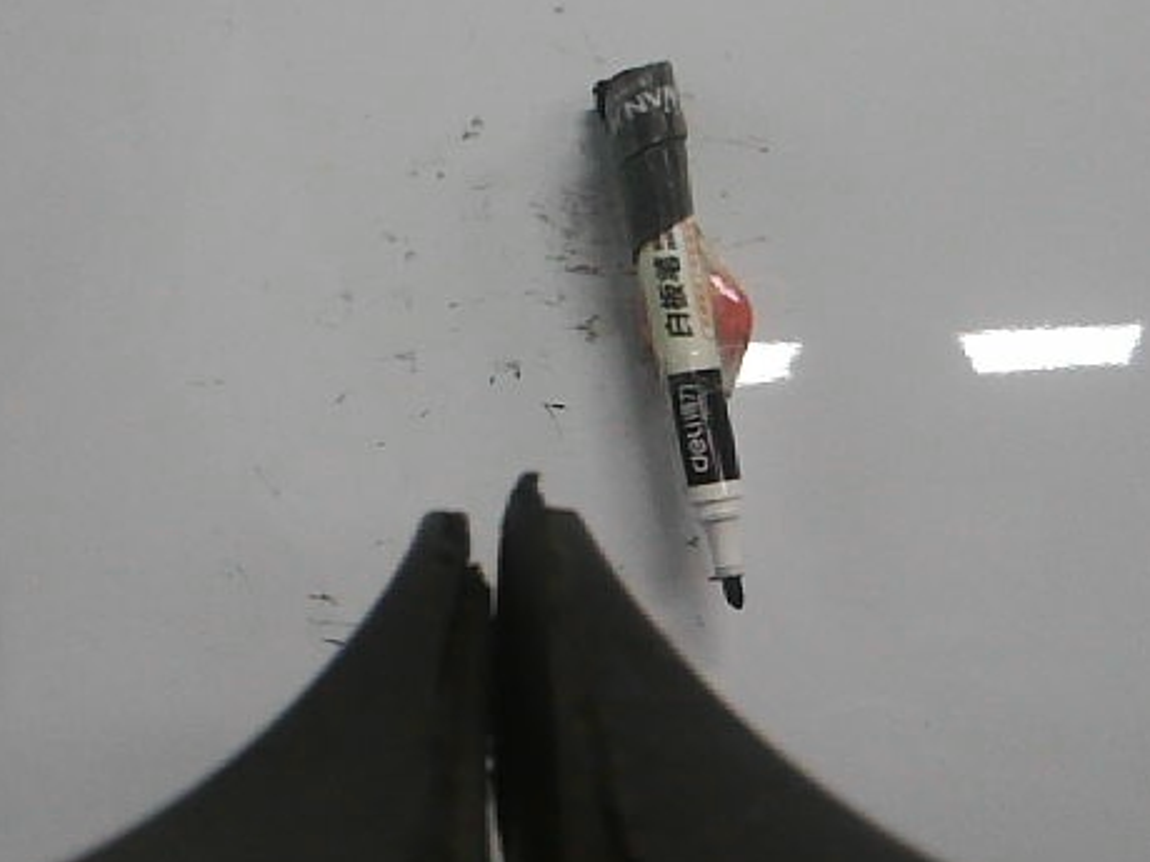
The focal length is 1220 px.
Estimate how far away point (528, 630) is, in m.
0.105
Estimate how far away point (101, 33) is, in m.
0.355
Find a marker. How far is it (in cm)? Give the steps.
Location: (678, 338)
Opposite edges: (630, 71), (742, 548)
Apparent size = sqrt((742 - 630)^2 + (548 - 71)^2) = 490 px
Real size: about 12.3 cm
Depth = focal length * real size / apparent size = 1220 * 12.3 / 490 = 30.6 cm
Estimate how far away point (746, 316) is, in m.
0.318
